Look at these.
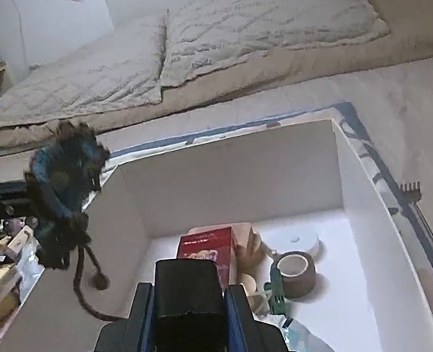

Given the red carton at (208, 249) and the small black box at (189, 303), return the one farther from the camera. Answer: red carton
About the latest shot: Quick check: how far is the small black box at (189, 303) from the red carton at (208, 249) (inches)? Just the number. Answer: 9.0
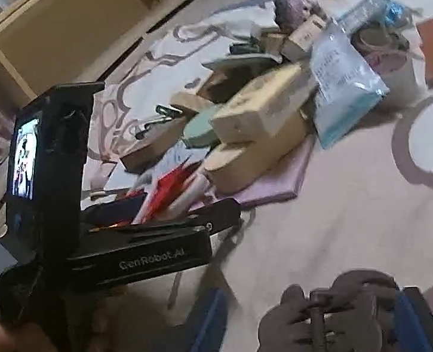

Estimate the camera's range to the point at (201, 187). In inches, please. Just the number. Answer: 11.1
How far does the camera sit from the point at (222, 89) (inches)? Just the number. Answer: 14.0
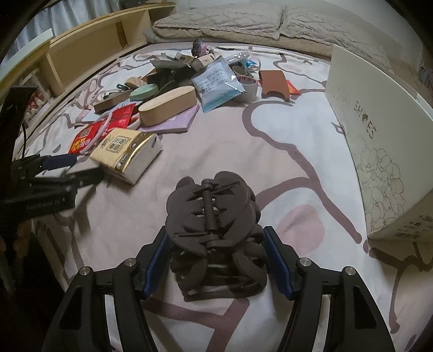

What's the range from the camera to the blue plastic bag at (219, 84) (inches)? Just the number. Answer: 8.1
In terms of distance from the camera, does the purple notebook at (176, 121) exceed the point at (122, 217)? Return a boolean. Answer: true
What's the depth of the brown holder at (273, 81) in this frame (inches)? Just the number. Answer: 9.2
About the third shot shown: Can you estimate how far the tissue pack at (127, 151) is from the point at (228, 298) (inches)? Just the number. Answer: 5.9
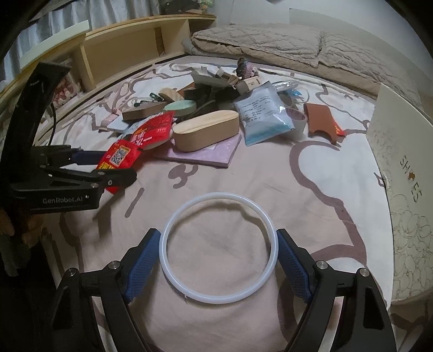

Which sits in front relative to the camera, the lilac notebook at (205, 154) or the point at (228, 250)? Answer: point at (228, 250)
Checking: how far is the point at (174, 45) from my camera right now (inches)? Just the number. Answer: 32.0
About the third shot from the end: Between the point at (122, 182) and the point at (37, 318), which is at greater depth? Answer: point at (122, 182)
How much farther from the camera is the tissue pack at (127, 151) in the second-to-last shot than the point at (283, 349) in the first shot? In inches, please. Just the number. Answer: 2.2
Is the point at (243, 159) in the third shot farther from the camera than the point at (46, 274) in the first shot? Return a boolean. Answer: false
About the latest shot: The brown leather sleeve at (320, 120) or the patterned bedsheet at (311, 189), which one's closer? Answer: patterned bedsheet
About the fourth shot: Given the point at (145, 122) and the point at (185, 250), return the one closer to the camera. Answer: point at (185, 250)
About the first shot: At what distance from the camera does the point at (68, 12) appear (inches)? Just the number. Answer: 49.0
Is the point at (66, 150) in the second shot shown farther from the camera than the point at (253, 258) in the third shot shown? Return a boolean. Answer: true
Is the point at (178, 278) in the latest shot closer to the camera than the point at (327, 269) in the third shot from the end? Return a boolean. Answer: true
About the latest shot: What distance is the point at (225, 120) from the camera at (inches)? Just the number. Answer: 7.3
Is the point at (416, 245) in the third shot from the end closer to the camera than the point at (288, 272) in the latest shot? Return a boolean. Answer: false
